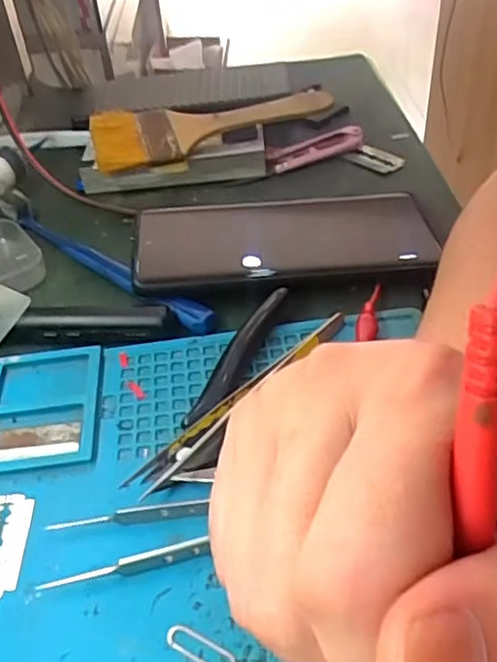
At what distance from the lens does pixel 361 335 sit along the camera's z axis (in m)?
0.304

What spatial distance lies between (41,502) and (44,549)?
0.069 ft

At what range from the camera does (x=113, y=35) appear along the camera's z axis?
84.94 inches

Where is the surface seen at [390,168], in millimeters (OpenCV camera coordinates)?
(92, -106, 419)

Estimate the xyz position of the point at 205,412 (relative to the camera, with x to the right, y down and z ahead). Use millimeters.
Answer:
(-19, 35, 274)

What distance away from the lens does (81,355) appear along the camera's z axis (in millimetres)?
307

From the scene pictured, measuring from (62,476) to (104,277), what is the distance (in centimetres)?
13.3

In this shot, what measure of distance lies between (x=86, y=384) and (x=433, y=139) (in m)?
1.024

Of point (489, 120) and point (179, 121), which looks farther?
point (489, 120)

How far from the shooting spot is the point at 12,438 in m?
0.277

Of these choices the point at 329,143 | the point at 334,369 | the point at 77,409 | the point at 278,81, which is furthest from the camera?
the point at 278,81

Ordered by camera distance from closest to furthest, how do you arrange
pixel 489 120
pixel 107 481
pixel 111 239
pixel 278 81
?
1. pixel 107 481
2. pixel 111 239
3. pixel 278 81
4. pixel 489 120

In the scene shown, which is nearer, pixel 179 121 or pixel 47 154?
pixel 179 121

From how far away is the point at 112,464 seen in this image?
263mm

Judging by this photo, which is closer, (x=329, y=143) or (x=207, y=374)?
(x=207, y=374)

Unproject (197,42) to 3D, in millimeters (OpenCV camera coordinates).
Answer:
(-171, -967, 2139)

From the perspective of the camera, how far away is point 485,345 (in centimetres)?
10.2

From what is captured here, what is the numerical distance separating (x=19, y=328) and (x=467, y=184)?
107.3 cm

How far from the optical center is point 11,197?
1.315ft

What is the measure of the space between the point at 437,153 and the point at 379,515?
1.166 meters

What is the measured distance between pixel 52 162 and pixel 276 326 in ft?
0.893

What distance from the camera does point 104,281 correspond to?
35.4 centimetres

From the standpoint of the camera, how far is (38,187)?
41.9 centimetres
